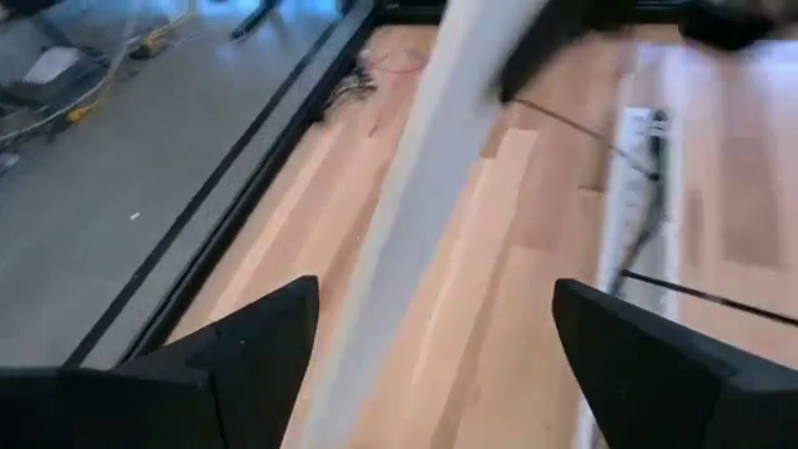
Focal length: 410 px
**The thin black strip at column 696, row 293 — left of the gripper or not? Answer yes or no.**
No

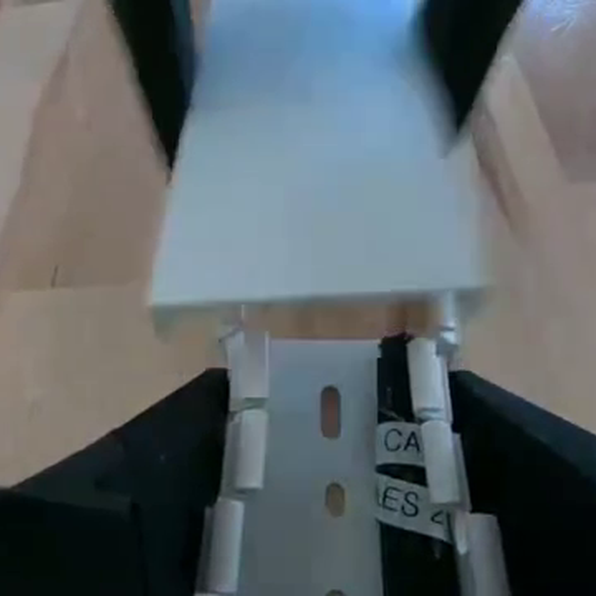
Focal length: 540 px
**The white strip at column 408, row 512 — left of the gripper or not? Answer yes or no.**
No

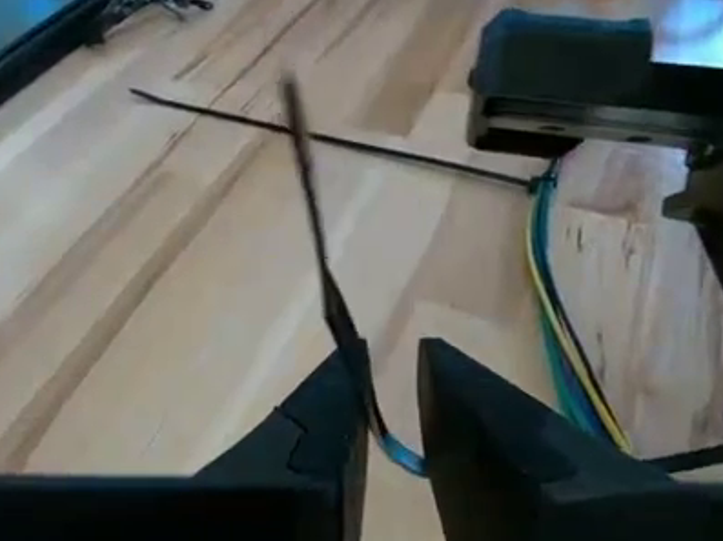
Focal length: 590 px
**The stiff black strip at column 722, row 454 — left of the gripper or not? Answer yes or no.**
No

